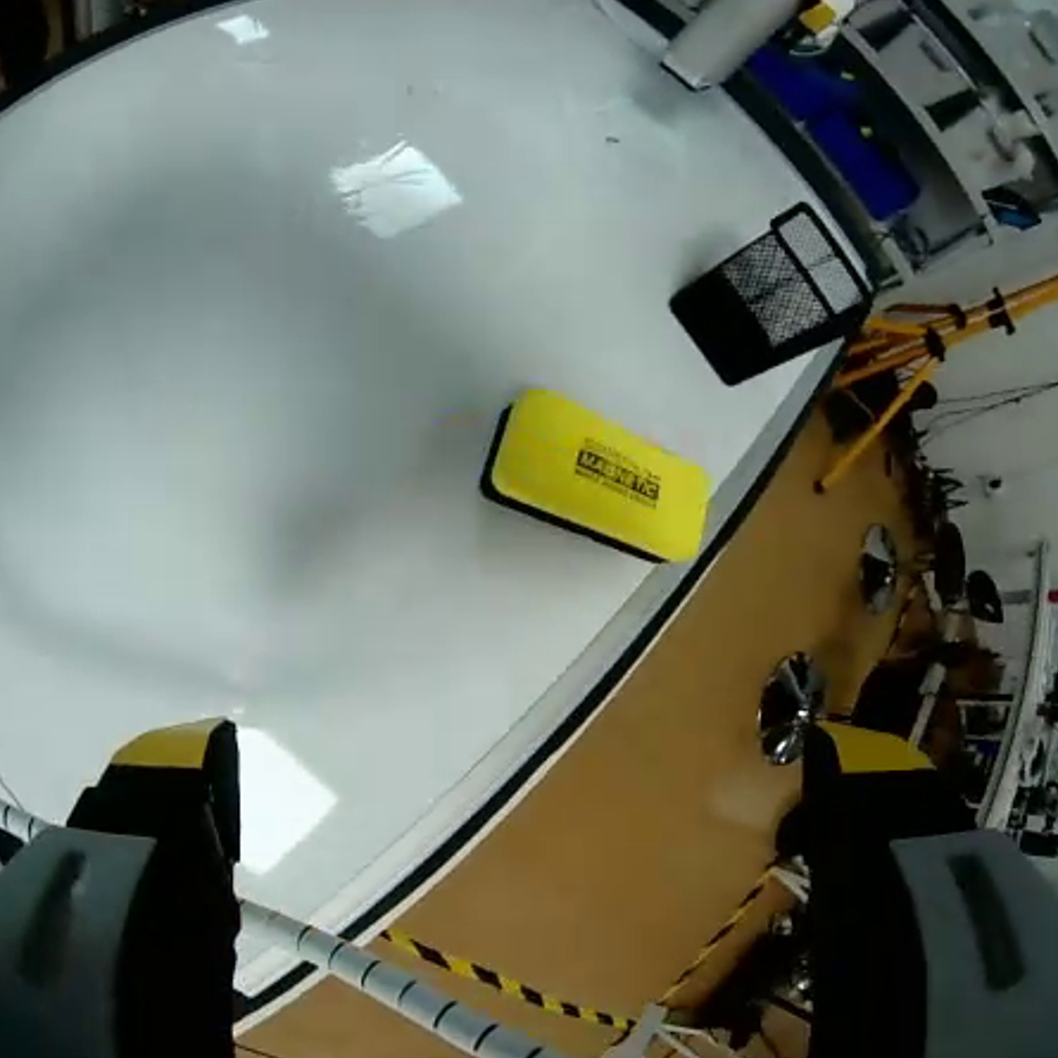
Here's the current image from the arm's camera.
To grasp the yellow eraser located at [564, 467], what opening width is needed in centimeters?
5.2
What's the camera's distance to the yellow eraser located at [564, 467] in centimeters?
21.5
